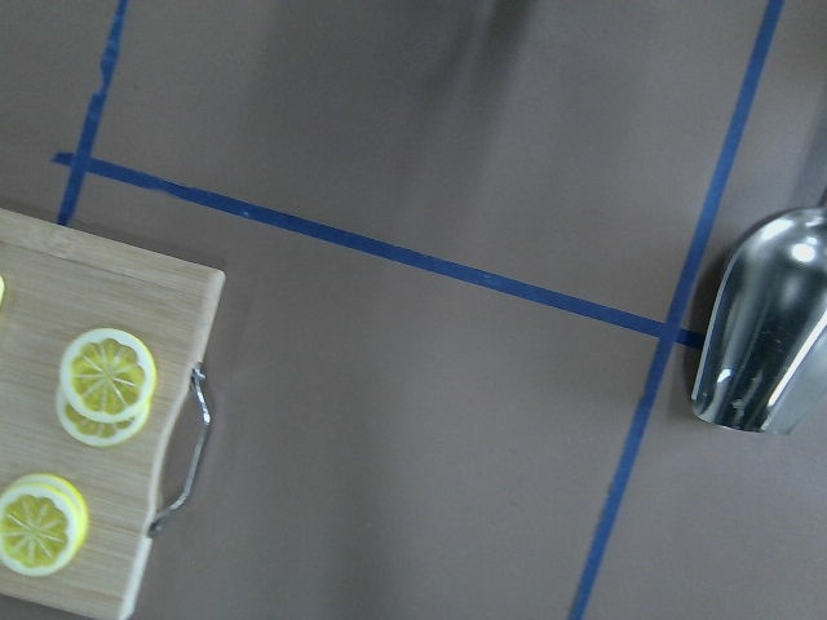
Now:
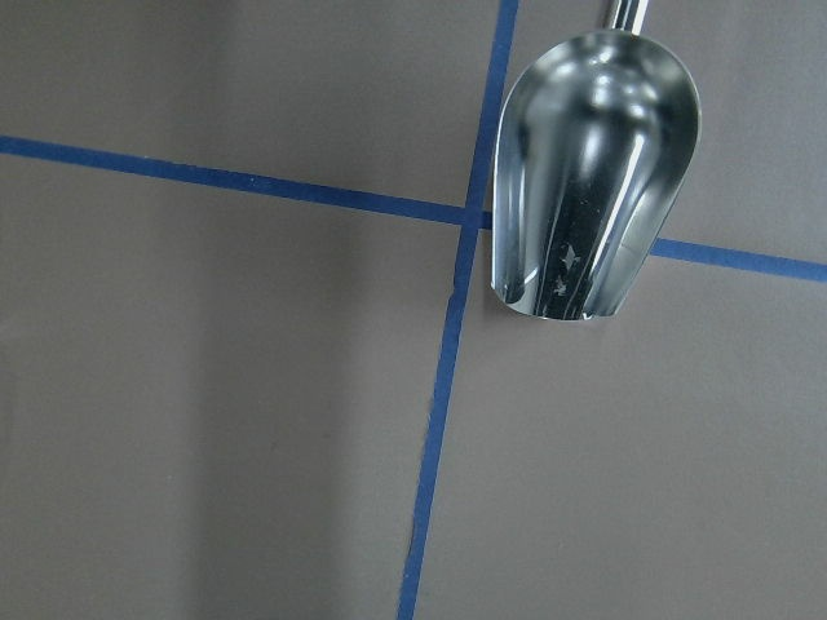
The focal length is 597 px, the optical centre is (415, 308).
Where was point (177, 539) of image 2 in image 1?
[369, 580]
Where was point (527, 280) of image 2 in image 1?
[716, 395]
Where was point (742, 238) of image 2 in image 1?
out of view
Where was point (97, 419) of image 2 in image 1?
[315, 465]
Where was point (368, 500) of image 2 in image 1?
[544, 565]
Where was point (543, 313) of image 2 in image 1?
[724, 423]
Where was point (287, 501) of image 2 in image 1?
[472, 558]
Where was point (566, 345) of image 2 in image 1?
[733, 451]
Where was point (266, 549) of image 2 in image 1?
[447, 598]
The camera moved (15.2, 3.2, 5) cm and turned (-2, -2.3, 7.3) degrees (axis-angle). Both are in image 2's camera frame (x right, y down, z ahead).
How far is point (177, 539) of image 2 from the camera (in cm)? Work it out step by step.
Same point in image 1: (369, 580)
Lens distortion: small
Without the rotation = (369, 580) rotated by (2, 2.3, -7.3) degrees = (427, 557)
Shift in x = 427 - 177 = 250 px
Pixels from centre = 427 - 415 = 12 px
Depth = (focal length * move right - pixels from centre * move ahead) / shift = (597 * 15.2 - 12 * 5) / 250 = (9074.4 - 60) / 250 = 9014.4 / 250 = 36.1 cm
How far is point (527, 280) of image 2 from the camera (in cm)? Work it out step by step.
Same point in image 1: (716, 395)
Lens distortion: small
Without the rotation = (716, 395) rotated by (2, 2.3, -7.3) degrees = (753, 334)
Shift in x = 753 - 527 = 226 px
Pixels from centre = 753 - 415 = 338 px
Depth = (focal length * move right - pixels from centre * move ahead) / shift = (597 * 15.2 - 338 * 5) / 226 = (9074.4 - 1690) / 226 = 7384.4 / 226 = 32.7 cm
